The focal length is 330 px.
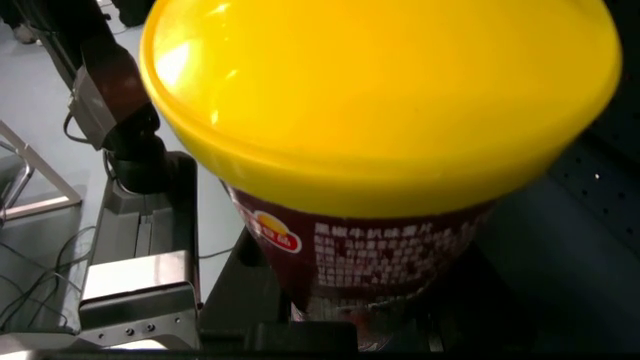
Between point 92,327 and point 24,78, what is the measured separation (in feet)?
9.452

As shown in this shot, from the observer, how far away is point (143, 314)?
44.0 cm

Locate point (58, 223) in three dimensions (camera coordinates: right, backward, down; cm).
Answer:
(-125.3, -156.7, 20.7)

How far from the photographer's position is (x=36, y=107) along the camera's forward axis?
2174 mm

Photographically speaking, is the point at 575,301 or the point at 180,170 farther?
the point at 180,170

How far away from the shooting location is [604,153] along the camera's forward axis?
1.043 feet

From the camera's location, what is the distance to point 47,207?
5.292 feet

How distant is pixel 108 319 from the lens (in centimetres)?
43.1

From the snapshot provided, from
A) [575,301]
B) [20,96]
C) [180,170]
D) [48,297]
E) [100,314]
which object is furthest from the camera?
[20,96]

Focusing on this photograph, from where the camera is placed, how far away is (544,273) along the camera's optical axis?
11.44 inches

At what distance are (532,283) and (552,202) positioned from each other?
0.330 ft

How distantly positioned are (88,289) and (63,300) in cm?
121.3

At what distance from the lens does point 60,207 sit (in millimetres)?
1625

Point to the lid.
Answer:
(380, 90)

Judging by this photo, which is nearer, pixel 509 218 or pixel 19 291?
pixel 509 218

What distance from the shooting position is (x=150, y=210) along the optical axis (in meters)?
0.519

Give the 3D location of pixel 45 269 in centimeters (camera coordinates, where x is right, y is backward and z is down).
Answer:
(-119.3, -142.2, 38.8)

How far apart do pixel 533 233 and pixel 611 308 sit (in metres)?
0.079
